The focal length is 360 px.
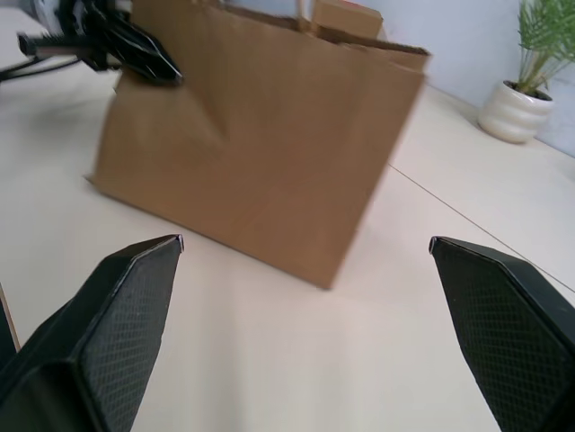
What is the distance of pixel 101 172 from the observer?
0.278 m

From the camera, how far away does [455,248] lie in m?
0.089

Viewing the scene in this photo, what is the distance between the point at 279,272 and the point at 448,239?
17.9 centimetres

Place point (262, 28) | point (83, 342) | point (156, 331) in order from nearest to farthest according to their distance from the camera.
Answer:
point (83, 342) → point (156, 331) → point (262, 28)

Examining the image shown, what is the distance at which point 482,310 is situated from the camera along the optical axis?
0.248 feet

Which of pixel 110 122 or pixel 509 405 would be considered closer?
pixel 509 405

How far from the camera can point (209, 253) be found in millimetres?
266

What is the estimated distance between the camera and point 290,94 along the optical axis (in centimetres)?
21.8

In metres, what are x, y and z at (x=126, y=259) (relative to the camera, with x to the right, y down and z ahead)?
(-0.032, 0.010, 0.073)

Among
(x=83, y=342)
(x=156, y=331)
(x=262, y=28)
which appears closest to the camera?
(x=83, y=342)

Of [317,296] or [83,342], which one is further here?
[317,296]

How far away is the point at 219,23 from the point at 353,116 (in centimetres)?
10.3

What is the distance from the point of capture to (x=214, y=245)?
272 millimetres

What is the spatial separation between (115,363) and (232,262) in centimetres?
20.1

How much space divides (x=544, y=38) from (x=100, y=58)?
653 mm

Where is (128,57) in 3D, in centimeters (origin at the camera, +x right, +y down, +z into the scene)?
(-10.7, -10.9, 24.9)

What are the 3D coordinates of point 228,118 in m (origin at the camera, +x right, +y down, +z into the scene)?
(-0.035, -0.063, 0.237)

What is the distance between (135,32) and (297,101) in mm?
127

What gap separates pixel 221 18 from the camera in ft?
0.729

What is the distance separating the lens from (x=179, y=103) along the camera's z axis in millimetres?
249

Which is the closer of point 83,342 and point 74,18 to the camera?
point 83,342

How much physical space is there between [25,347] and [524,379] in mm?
85

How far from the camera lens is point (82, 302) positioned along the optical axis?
0.204 ft
